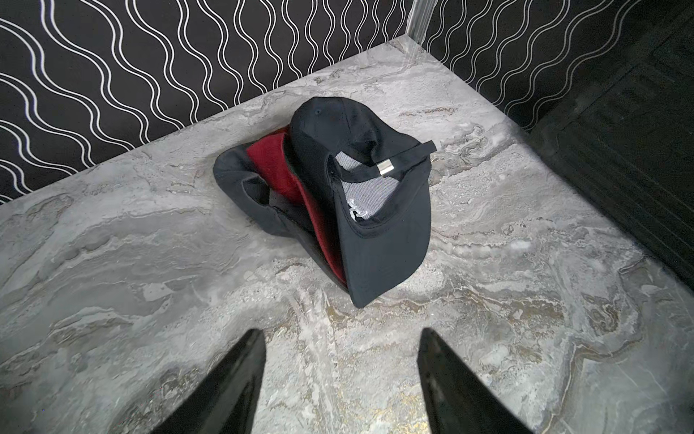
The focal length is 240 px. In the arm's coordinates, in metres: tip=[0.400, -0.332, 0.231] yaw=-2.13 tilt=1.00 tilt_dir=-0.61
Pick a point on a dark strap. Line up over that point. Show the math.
Dark strap: at (410, 157)
Going straight down, the gripper lands at: (325, 351)
Error right in the image ≈ 0.105 m
Error up in the image ≈ 0.212 m
Image right, in the arm's axes = (cos(yaw), sin(yaw)) = (cos(-2.13), sin(-2.13)) = (-0.531, -0.848)
Image up, in the arm's axes = (-sin(yaw), cos(yaw)) = (0.848, -0.531)
Move = error right * image right + error up * image up = 0.105 * (-0.531, -0.848) + 0.212 * (0.848, -0.531) = (0.124, -0.202) m
Target = tip + move = (0.400, -0.332) + (0.124, -0.202) = (0.524, -0.534) m
Length of the move = sqrt(0.124^2 + (-0.202)^2) = 0.237 m
Lined up before moving (within 0.02 m)? 0.237 >= 0.02, so no
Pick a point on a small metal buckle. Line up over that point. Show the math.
Small metal buckle: at (384, 166)
Going straight down, the gripper lands at: (325, 351)
Error right in the image ≈ 0.070 m
Error up in the image ≈ 0.203 m
Image right, in the arm's axes = (cos(yaw), sin(yaw)) = (cos(-2.13), sin(-2.13)) = (-0.531, -0.848)
Image up, in the arm's axes = (-sin(yaw), cos(yaw)) = (0.848, -0.531)
Move = error right * image right + error up * image up = 0.070 * (-0.531, -0.848) + 0.203 * (0.848, -0.531) = (0.135, -0.167) m
Target = tip + move = (0.400, -0.332) + (0.135, -0.167) = (0.535, -0.499) m
Length of the move = sqrt(0.135^2 + (-0.167)^2) = 0.215 m
Lined up before moving (within 0.02 m)? 0.215 >= 0.02, so no
